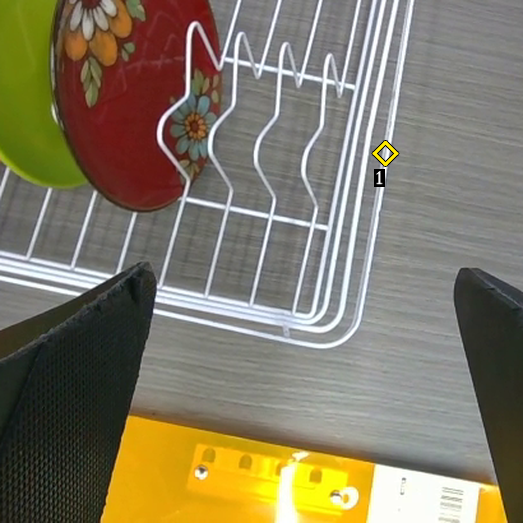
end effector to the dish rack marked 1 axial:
20cm
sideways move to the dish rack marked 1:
5cm right
